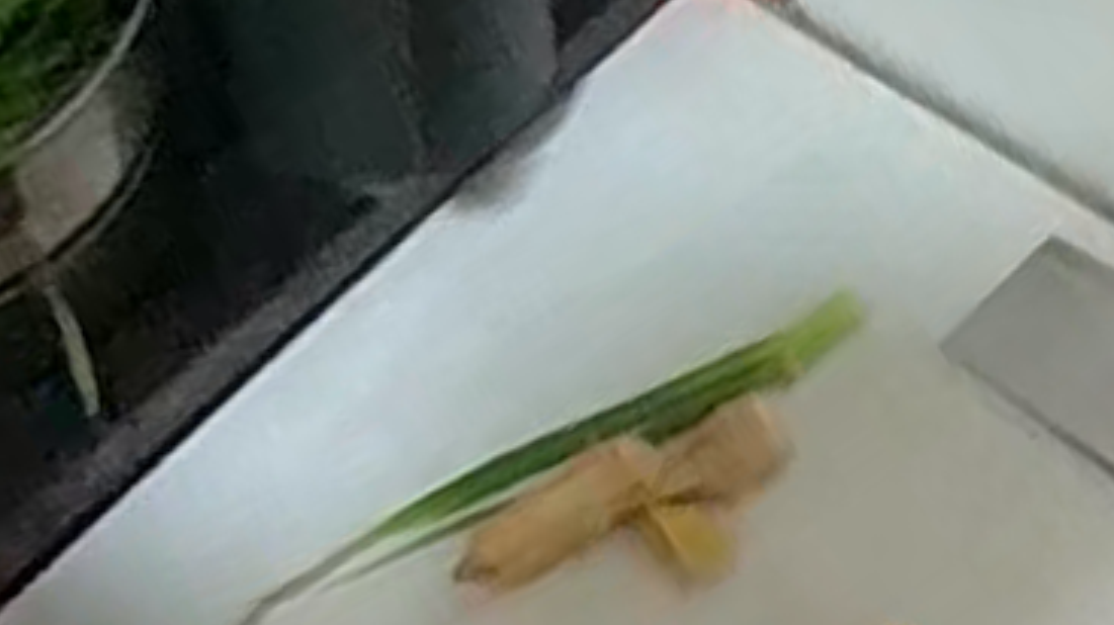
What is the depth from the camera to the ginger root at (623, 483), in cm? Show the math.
Edge pixels: (454, 567), (787, 464)
True size parallel to the image plane ≈ 13.5 cm
Apparent size = sqrt((787 - 454)^2 + (567 - 464)^2) = 349 px
Focal length ≈ 1960 px
Depth = focal length * true size / apparent size = 1960 * 13.5 / 349 = 75.8 cm
